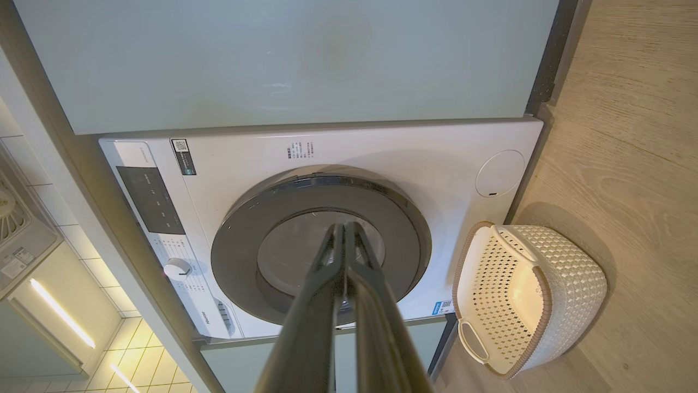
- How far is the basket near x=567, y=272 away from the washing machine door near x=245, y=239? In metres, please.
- 0.586 metres
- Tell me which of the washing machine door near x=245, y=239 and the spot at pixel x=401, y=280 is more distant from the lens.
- the spot at pixel x=401, y=280
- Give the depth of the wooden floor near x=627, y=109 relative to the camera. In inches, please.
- 15.9 inches
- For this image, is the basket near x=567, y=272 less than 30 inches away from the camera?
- yes
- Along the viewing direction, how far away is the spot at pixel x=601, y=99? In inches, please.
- 17.5 inches
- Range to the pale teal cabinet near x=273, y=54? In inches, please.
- 15.7 inches
